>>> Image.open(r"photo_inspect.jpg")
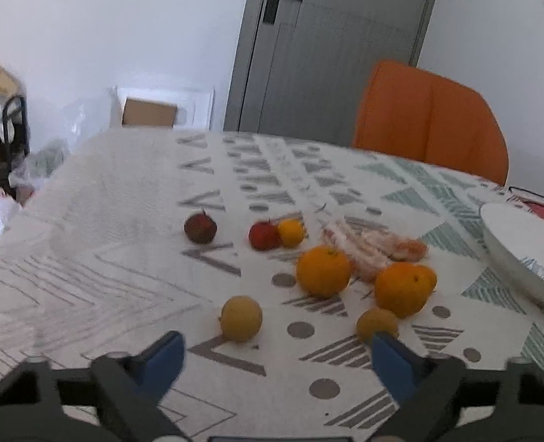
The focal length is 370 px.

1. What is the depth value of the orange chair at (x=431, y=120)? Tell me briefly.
Depth: 85.5cm.
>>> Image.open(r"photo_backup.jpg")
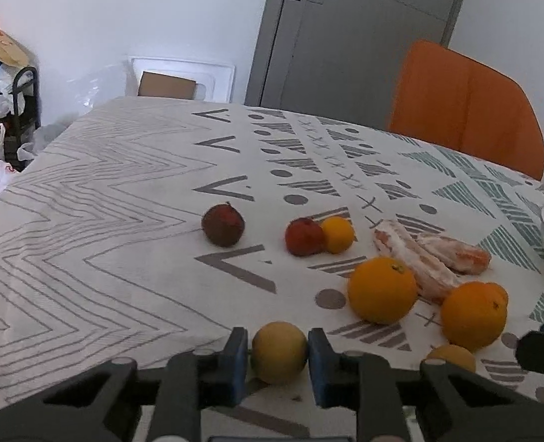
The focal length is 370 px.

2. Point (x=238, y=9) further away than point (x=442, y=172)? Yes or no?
Yes
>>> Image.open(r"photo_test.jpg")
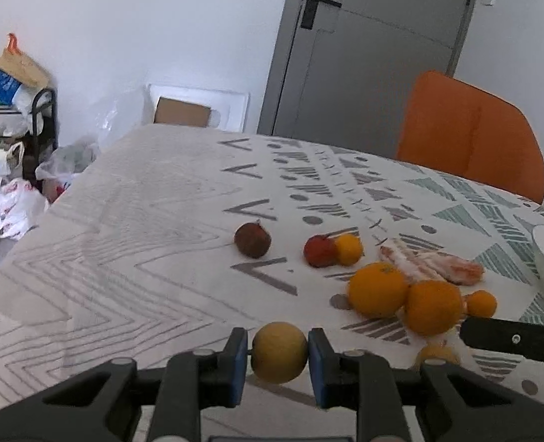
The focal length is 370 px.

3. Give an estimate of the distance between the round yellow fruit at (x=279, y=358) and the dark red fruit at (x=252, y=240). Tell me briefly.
Close to 13.3cm.
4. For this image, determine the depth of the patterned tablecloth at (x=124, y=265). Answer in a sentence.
That's 22.6cm.
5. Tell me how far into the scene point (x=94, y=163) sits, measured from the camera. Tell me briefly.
Estimated at 34.9cm.
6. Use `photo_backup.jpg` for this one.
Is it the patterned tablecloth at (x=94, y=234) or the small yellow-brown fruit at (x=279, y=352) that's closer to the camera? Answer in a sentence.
Pretty sure it's the small yellow-brown fruit.
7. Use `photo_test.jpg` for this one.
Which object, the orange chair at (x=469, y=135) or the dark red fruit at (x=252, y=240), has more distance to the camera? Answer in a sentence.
The orange chair is the farther one.
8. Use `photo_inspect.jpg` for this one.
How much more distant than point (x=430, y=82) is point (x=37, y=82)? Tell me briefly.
Around 56.0cm deeper.
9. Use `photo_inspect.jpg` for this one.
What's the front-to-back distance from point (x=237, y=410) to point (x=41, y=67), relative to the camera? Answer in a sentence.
It's 120.4cm deeper.
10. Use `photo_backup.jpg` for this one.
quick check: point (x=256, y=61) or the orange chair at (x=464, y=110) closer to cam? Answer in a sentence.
The orange chair at (x=464, y=110) is closest.
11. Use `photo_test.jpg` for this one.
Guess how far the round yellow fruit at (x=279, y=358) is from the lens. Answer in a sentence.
The round yellow fruit at (x=279, y=358) sits about 12.6cm away.
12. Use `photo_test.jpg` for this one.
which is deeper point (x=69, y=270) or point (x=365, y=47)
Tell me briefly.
Point (x=365, y=47).
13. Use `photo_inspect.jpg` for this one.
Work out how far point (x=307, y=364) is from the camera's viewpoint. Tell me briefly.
Approximately 20.7cm.
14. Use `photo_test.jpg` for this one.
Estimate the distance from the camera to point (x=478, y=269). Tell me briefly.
Looks like 28.7cm.
